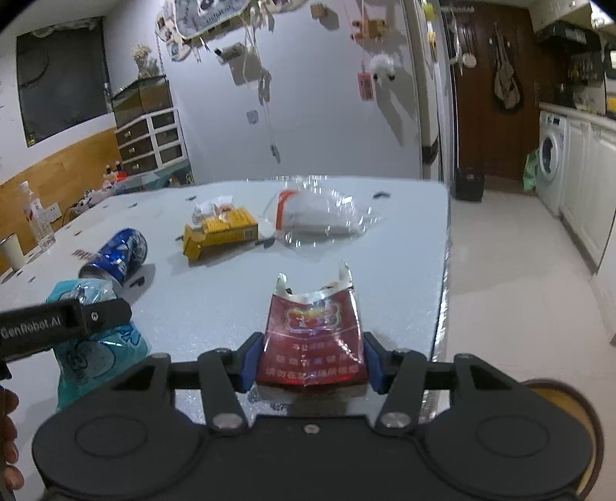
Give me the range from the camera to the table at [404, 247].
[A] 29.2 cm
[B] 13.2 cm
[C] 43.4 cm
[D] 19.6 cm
[A] 29.2 cm
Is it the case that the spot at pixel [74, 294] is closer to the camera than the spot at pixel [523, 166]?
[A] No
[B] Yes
[B] Yes
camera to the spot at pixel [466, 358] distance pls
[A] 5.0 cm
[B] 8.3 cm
[B] 8.3 cm
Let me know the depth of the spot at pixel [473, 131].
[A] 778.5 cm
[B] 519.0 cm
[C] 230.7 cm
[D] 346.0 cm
[C] 230.7 cm
